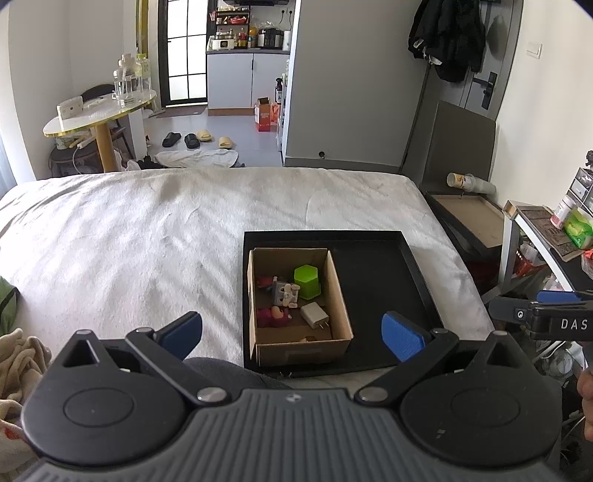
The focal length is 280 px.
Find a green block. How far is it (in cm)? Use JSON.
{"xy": [305, 275], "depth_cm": 52.6}
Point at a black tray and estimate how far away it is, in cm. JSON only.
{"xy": [369, 260], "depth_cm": 65.4}
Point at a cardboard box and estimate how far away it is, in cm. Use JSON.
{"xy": [274, 347], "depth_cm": 38.0}
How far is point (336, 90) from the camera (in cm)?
154.6
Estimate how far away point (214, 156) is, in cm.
189.1
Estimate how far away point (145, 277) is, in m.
0.56
